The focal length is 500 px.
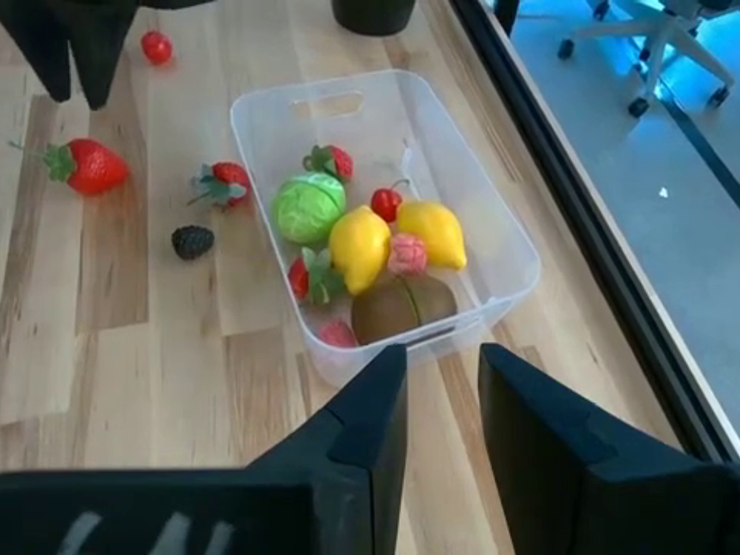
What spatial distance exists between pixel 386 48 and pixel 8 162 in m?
0.336

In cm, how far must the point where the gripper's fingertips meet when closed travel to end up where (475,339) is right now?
23.0

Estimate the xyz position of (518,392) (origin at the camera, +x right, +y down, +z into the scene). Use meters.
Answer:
(0.024, 0.018, 0.078)

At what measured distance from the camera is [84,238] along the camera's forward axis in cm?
35.9

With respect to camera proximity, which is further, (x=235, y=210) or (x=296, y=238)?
(x=235, y=210)

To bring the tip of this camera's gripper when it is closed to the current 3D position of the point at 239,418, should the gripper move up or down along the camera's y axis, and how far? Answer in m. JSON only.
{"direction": "down", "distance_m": 0.064}

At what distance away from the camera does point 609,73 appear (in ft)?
6.236

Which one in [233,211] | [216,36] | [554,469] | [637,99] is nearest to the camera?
[554,469]

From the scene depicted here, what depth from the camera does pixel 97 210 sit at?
0.371 metres

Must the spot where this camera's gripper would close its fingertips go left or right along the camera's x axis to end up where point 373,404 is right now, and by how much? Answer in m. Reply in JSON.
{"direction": "left", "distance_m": 0.017}

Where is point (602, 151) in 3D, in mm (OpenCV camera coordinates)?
(795, -430, 1665)

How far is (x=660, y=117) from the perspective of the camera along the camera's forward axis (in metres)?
1.787

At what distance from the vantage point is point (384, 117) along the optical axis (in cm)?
40.9

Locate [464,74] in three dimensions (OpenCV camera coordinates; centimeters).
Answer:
(9.3, -19.8, 48.4)

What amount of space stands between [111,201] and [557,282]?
1.093ft

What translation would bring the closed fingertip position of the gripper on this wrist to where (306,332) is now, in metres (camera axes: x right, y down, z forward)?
(-0.051, 0.010, 0.164)

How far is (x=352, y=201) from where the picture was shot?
0.387 meters

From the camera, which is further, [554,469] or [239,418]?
[239,418]

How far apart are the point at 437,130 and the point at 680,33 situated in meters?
1.957

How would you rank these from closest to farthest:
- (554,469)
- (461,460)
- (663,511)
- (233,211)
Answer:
(663,511), (554,469), (461,460), (233,211)

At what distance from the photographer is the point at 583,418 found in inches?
2.69

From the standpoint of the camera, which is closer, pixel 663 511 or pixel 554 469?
pixel 663 511

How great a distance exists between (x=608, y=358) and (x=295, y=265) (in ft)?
0.732

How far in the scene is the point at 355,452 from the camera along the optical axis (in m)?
0.062

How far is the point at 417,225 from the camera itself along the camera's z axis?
339 mm

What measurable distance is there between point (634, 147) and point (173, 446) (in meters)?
1.828

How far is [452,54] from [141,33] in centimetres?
29.6
